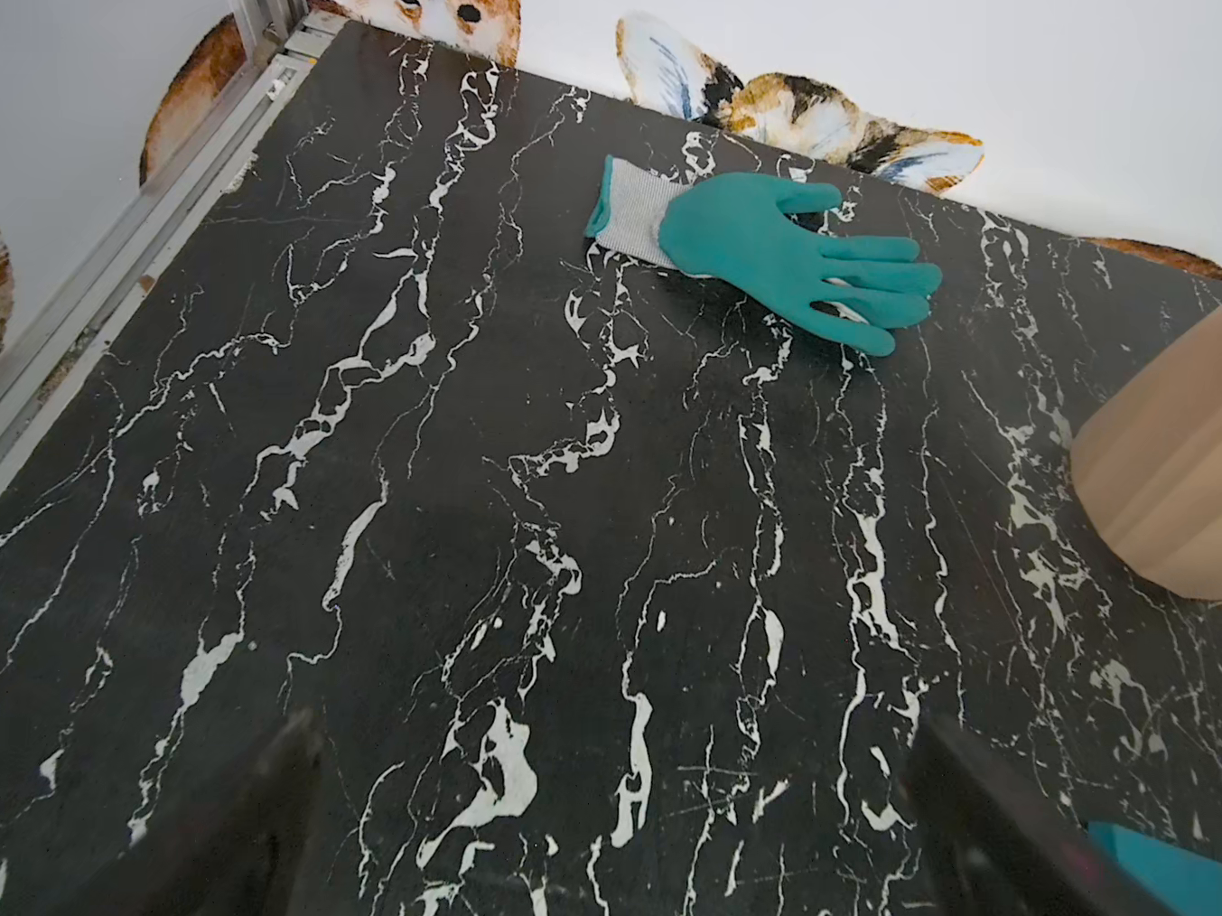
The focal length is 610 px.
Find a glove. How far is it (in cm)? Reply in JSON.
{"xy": [725, 234], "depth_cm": 37.0}
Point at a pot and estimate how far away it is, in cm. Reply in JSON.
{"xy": [1219, 490], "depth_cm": 27.2}
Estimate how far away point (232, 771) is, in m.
0.08
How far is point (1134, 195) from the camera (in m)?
0.48
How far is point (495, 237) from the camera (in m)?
0.37
